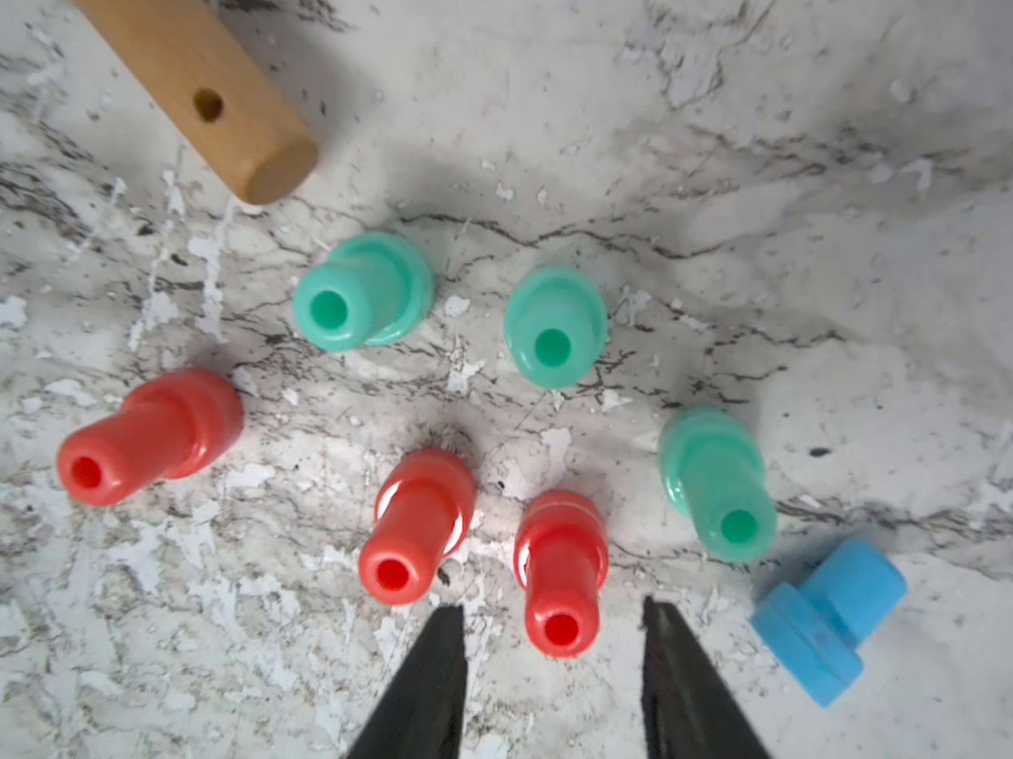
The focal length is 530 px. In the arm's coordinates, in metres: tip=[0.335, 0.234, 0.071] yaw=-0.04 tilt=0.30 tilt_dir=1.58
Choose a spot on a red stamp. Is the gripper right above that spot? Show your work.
Red stamp: at (561, 572)
Spot straight below the gripper: (545, 494)
Error right in the image ≈ 0.004 m
Error up in the image ≈ -0.008 m
Image right, in the arm's axes = (cos(yaw), sin(yaw)) = (cos(-0.04), sin(-0.04)) = (0.999, -0.040)
Image up, in the arm's axes = (-sin(yaw), cos(yaw)) = (0.040, 0.999)
Move = error right * image right + error up * image up = 0.004 * (0.999, -0.040) + (-0.008) * (0.040, 0.999) = (0.004, -0.008) m
New position = tip + move = (0.335, 0.234) + (0.004, -0.008) = (0.339, 0.226) m
Distance to move = sqrt(0.004^2 + (-0.008)^2) = 0.009 m
Lined up (within 0.02 m)? 0.009 < 0.02, so yes
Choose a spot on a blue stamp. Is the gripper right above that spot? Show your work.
Blue stamp: at (831, 619)
Spot straight below the gripper: (545, 494)
Error right in the image ≈ 0.076 m
Error up in the image ≈ -0.025 m
Image right, in the arm's axes = (cos(yaw), sin(yaw)) = (cos(-0.04), sin(-0.04)) = (0.999, -0.040)
Image up, in the arm's axes = (-sin(yaw), cos(yaw)) = (0.040, 0.999)
Move = error right * image right + error up * image up = 0.076 * (0.999, -0.040) + (-0.025) * (0.040, 0.999) = (0.075, -0.028) m
New position = tip + move = (0.335, 0.234) + (0.075, -0.028) = (0.410, 0.206) m
Distance to move = sqrt(0.075^2 + (-0.028)^2) = 0.080 m
Lined up (within 0.02 m)? 0.080 >= 0.02, so no
